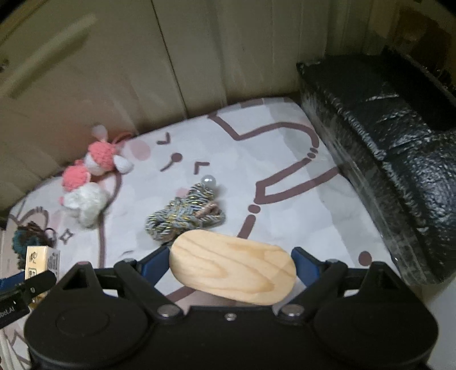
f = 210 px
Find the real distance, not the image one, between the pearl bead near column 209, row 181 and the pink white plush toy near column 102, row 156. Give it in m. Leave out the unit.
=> 0.177
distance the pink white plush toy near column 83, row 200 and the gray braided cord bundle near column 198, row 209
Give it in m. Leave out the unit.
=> 0.163
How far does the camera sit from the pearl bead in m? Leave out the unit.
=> 0.242
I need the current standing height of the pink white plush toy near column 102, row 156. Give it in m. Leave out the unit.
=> 0.047
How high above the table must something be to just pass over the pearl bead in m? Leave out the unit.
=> 0.028
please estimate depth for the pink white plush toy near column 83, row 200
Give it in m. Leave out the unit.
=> 0.235
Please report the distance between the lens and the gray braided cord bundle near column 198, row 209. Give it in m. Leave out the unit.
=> 0.226
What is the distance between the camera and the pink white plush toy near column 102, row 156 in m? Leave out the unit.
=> 0.272
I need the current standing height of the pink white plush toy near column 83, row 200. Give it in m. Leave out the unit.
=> 0.049
